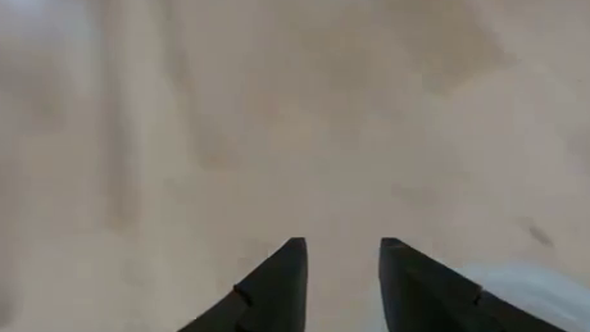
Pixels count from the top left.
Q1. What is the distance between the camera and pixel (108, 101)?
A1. 292mm.

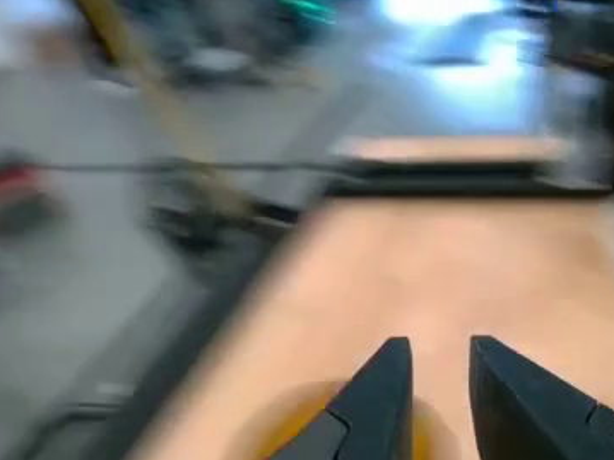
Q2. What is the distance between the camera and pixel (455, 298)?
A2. 511mm.

